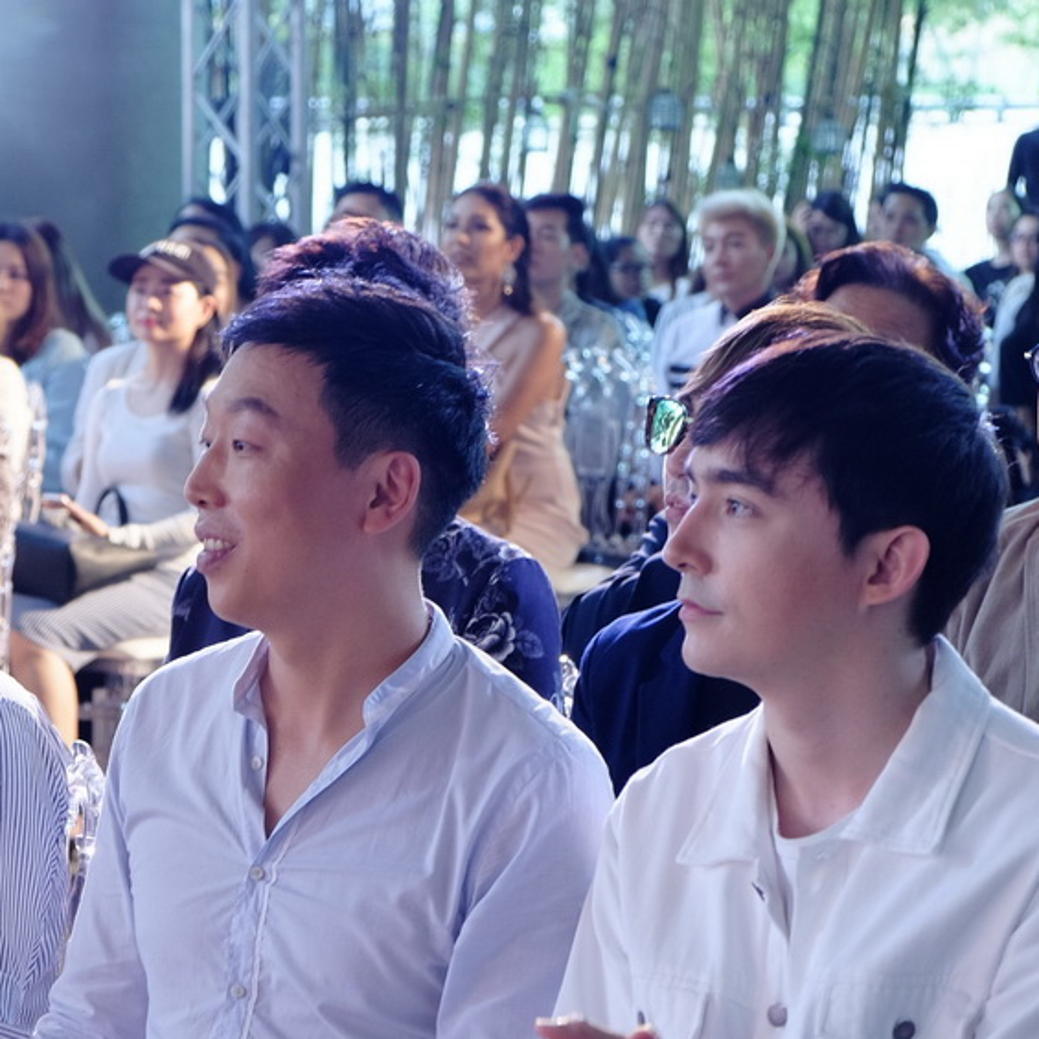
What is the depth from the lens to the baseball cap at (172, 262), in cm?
750.0
